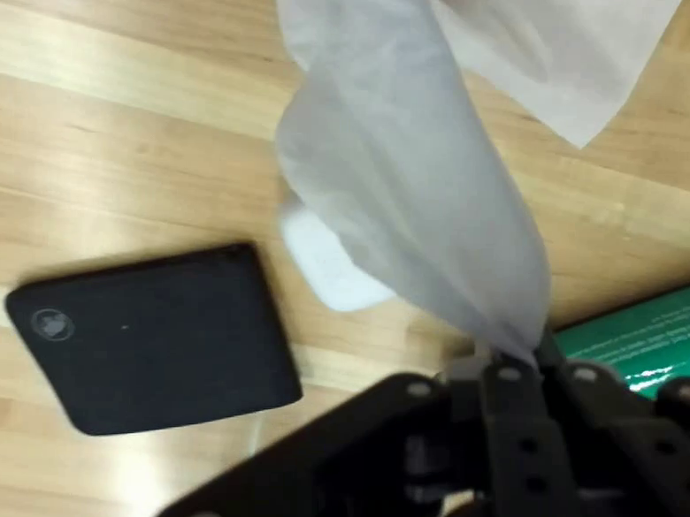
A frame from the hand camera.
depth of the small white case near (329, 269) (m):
0.26
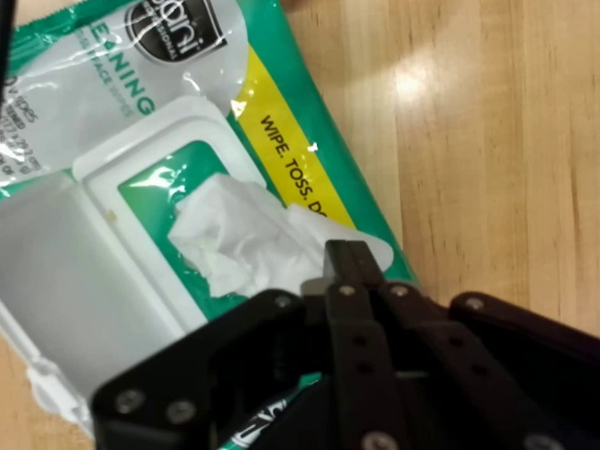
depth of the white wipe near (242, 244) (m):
0.18
